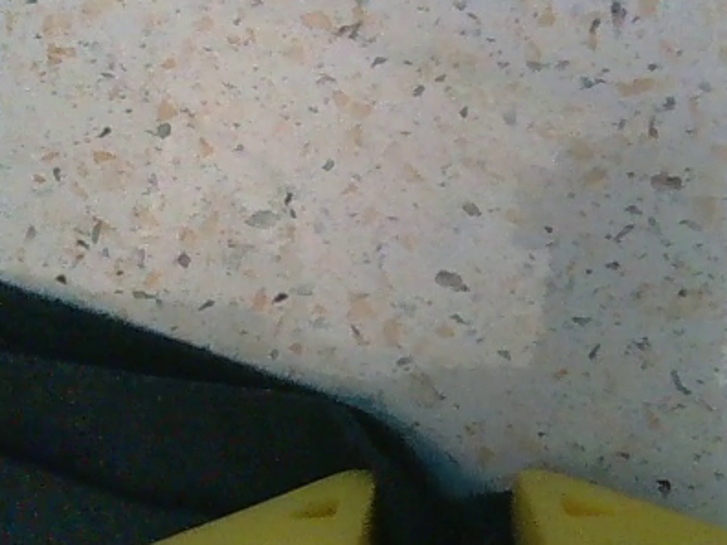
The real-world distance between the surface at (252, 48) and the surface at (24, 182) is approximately 4.4 cm.
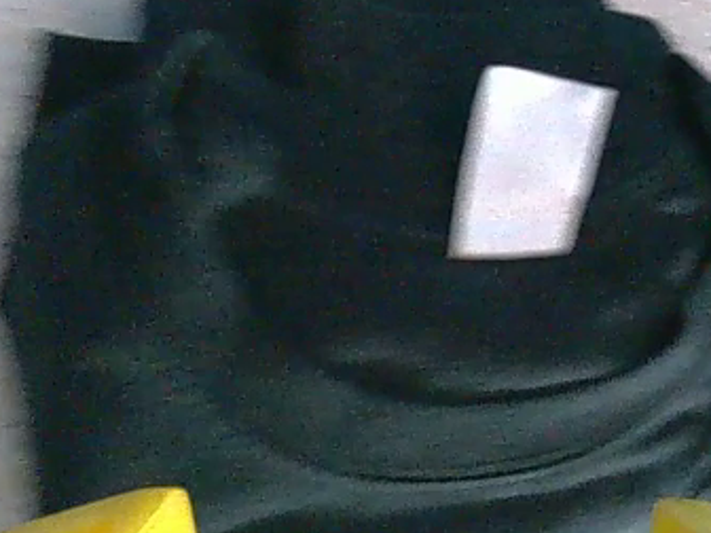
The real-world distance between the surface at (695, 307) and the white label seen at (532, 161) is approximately 6.0 cm.
